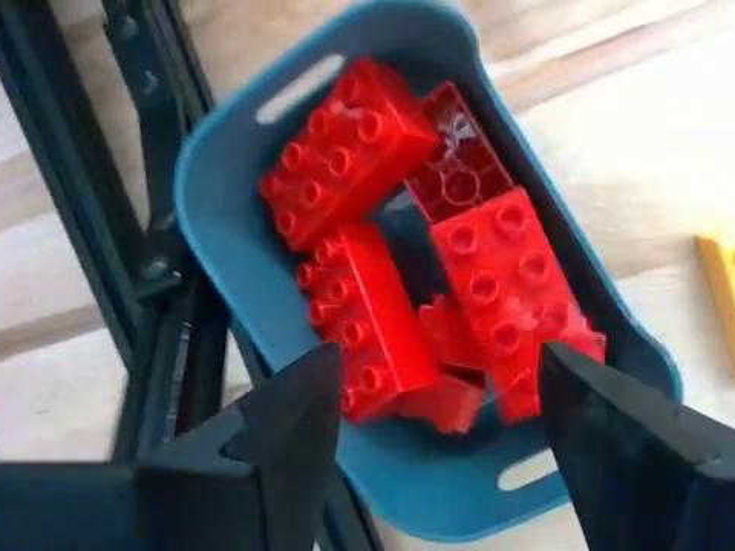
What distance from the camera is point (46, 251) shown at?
0.24 m

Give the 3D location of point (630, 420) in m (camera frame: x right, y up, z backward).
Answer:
(0.038, -0.021, -0.069)

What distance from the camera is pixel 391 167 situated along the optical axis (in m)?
0.16

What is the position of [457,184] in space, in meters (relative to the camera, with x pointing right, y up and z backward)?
(0.030, 0.030, -0.162)

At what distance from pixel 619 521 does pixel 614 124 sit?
150mm

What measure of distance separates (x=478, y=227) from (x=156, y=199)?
10.8 cm

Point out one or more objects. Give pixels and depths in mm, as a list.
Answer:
- red blocks (486, 288): 150 mm
- blue tray (221, 230): 166 mm

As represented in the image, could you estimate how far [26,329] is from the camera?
0.25 metres

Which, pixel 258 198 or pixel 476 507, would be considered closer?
pixel 476 507

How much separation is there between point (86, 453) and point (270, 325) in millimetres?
166

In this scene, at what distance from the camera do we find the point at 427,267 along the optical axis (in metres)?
0.20

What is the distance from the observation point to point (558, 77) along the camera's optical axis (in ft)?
0.59

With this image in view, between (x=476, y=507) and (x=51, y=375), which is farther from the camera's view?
(x=51, y=375)

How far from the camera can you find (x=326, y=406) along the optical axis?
0.295ft

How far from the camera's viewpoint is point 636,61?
0.564 feet

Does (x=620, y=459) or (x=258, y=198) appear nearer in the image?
(x=620, y=459)

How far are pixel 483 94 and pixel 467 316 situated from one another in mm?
68

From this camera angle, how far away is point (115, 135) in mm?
221
